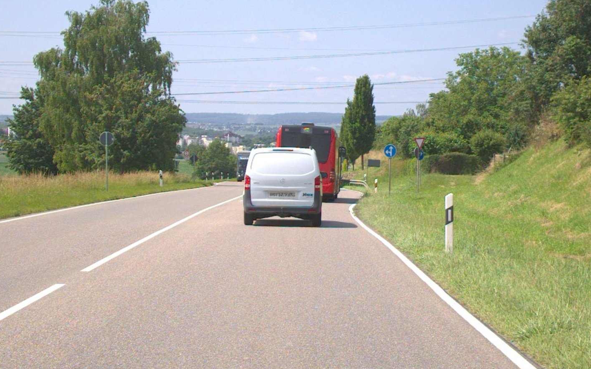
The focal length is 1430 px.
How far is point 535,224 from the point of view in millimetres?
34153

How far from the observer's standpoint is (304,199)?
32.9 m

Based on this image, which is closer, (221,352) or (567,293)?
(221,352)

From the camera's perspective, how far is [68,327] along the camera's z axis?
12.6 m

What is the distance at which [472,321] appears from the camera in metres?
13.7

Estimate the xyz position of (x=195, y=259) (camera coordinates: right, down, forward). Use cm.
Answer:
(-151, 112, 2147)

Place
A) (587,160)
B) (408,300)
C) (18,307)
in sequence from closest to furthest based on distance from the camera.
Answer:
(18,307), (408,300), (587,160)

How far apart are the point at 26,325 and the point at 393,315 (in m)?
3.69

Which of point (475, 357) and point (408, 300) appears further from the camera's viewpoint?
point (408, 300)

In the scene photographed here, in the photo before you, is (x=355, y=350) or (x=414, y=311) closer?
(x=355, y=350)

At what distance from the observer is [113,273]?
18.5 metres

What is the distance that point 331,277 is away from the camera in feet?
61.0

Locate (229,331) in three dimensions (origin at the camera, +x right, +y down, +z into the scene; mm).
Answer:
(-574, 1281, 12505)

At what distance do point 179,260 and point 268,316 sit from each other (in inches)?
300

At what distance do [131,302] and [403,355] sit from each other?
448 centimetres

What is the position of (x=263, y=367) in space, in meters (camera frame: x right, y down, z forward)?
(-0.23, 1.32, 10.37)

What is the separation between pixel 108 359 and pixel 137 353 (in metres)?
0.46

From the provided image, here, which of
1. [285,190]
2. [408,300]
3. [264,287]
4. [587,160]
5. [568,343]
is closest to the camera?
[568,343]

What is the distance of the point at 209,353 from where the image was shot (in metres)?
11.1

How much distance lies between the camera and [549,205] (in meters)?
37.4

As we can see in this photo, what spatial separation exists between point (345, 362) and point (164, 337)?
74.5 inches

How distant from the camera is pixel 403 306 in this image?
15115 mm

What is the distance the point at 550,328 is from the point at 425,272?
7983 millimetres
